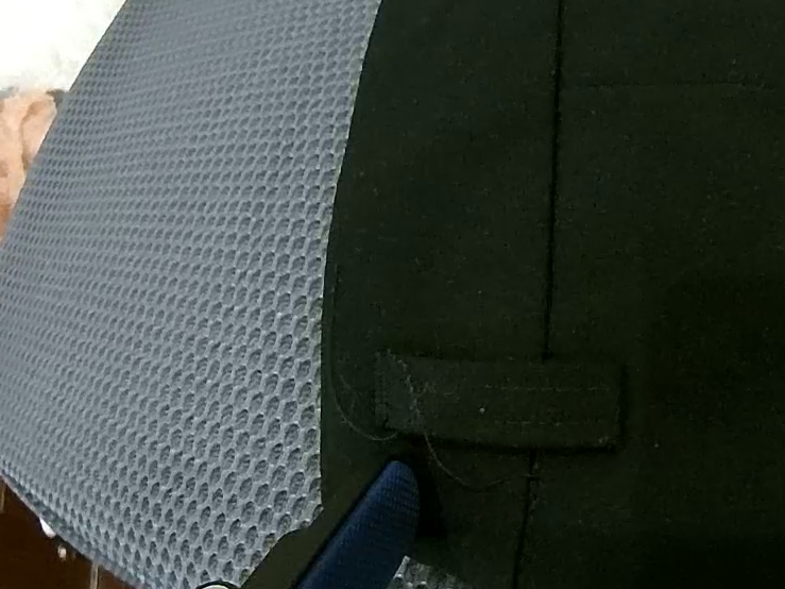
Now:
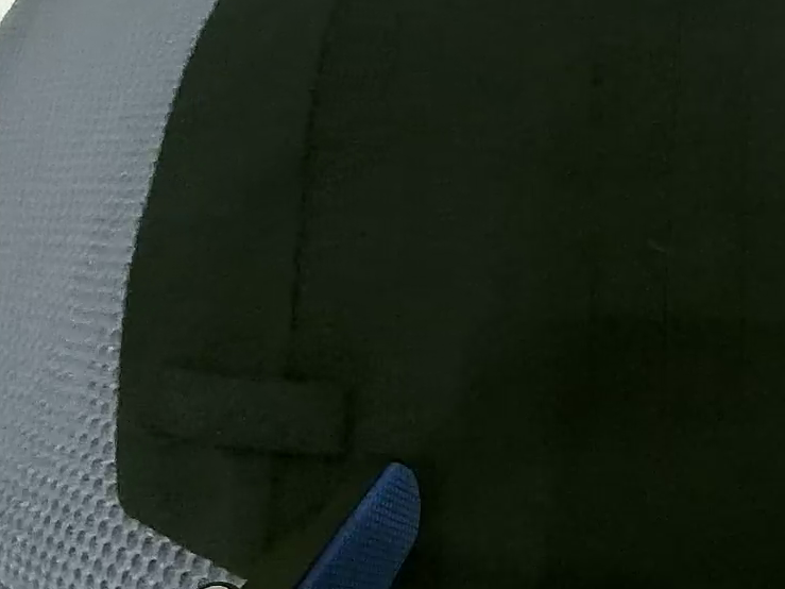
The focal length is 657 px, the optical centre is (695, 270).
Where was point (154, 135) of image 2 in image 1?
[319, 84]
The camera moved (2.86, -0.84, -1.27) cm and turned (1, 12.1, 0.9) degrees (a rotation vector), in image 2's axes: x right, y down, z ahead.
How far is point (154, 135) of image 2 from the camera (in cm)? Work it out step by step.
Match in image 1: (319, 84)
Lens distortion: too large to triangulate
Estimated depth ≈ 16.7 cm
